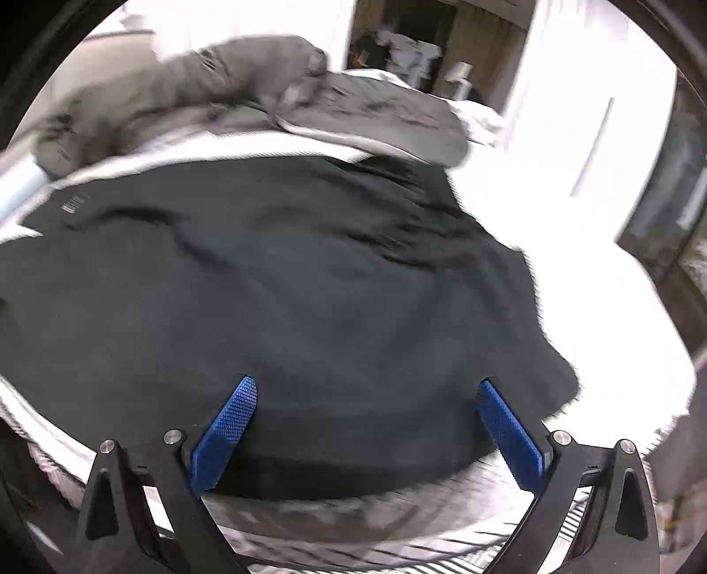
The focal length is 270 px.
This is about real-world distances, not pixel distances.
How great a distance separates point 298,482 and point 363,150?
1.725ft

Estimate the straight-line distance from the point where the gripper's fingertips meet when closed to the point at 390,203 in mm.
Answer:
159

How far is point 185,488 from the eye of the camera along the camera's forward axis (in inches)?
1.72

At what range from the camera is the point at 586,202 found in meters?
1.171

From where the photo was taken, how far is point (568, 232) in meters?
0.339

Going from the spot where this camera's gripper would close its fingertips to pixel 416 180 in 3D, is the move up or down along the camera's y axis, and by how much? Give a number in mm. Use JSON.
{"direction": "up", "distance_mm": 163}

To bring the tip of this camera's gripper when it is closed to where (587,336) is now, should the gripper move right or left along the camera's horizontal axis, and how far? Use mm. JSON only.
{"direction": "right", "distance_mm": 201}

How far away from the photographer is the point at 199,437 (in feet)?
0.210

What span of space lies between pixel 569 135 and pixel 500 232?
1.822 m

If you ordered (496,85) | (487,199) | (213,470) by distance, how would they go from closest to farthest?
(213,470), (487,199), (496,85)

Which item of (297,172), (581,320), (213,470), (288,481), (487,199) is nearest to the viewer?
(213,470)

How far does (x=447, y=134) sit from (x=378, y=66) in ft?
8.788

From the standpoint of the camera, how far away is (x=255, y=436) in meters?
0.103

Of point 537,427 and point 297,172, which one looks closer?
point 537,427

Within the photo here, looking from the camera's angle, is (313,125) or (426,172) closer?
(426,172)

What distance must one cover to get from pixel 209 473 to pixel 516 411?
10.2 cm

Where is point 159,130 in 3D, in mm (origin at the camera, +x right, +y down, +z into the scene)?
(-540, -452, 459)

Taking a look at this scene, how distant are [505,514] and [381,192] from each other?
0.865 ft

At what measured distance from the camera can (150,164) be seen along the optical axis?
1.203 ft

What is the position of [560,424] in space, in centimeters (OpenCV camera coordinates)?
(12.5, 7.9, 12.6)

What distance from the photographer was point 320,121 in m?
0.526

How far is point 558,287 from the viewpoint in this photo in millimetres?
226

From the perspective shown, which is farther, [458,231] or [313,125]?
[313,125]

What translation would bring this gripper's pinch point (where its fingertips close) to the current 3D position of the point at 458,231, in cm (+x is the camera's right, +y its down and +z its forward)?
(7.7, -9.3, 7.9)

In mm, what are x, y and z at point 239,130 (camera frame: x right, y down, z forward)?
(-307, -423, 529)

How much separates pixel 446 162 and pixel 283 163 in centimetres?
31.1

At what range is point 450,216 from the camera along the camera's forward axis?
0.222 m
